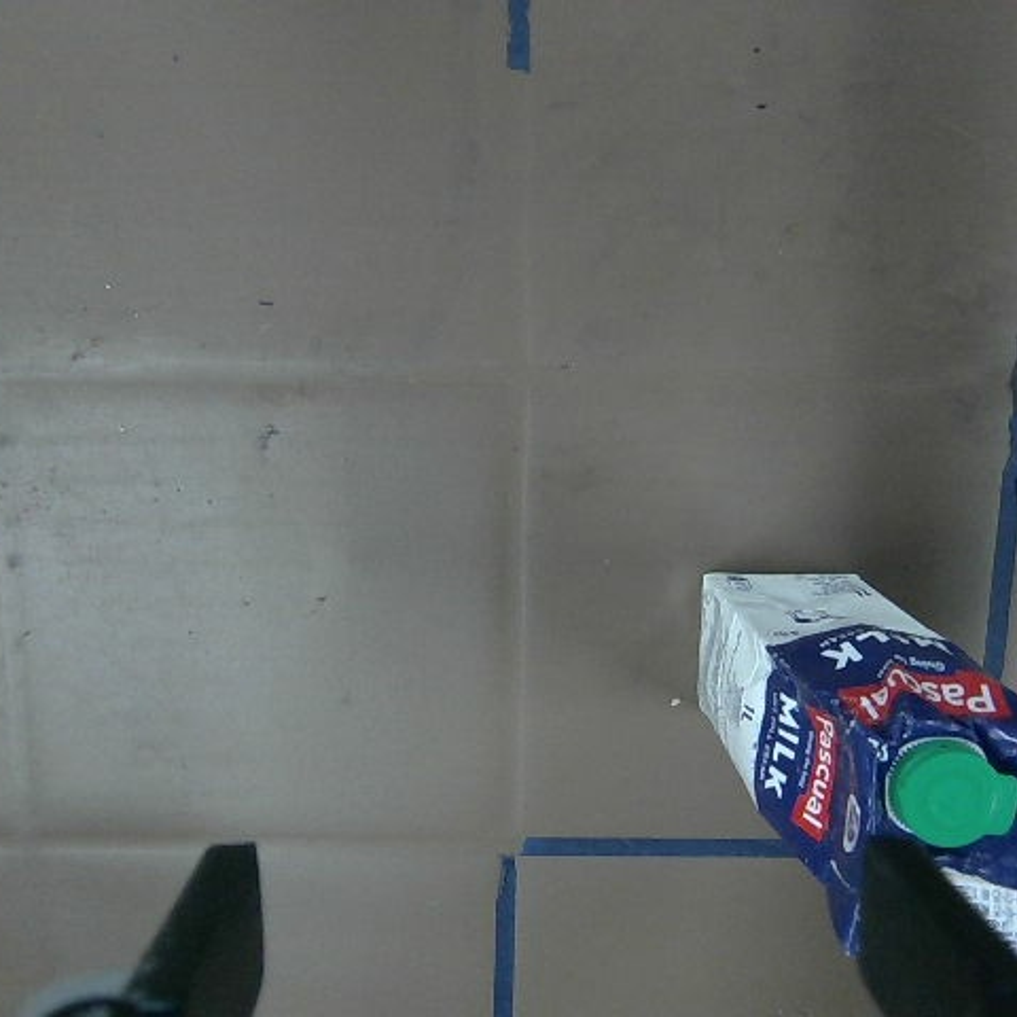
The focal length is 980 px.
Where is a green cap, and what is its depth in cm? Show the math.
Position in the image: (946, 793)
Opposite edges: (901, 756), (999, 834)
Apparent span = √((999 − 901)² + (834 − 756)²) = 125 px
True span ≈ 3.7 cm
Distance from the camera = focal length × true span / apparent span = 980 × 3.7 / 125 = 29.0 cm
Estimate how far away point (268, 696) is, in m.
0.478
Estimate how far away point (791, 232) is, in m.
0.440
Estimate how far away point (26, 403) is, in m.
0.452
